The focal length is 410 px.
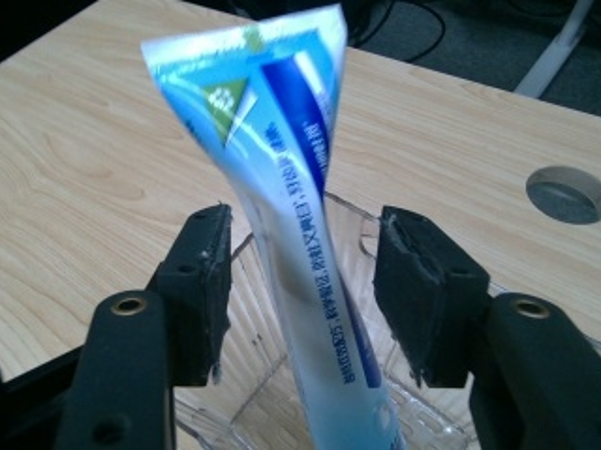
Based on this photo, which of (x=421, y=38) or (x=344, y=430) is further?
(x=421, y=38)

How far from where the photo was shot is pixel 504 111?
328mm

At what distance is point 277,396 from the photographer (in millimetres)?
217

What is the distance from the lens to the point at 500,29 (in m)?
1.445

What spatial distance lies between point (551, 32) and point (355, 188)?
1.497 m

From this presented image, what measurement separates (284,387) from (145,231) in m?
0.147

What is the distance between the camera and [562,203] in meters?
0.282

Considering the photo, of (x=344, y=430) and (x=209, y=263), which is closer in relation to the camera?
(x=209, y=263)

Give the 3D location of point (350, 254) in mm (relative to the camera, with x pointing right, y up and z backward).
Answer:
(18, -11, -152)

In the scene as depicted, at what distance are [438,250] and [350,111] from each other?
27.6 centimetres

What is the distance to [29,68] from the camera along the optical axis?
1.367 feet

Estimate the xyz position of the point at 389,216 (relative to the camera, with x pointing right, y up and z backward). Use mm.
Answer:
(21, 2, -100)

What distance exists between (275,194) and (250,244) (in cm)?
3.5

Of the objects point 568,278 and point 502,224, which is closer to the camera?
point 568,278

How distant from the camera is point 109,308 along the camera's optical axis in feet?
0.216

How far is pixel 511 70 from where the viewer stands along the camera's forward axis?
1321 mm

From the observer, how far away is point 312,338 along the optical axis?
0.117m
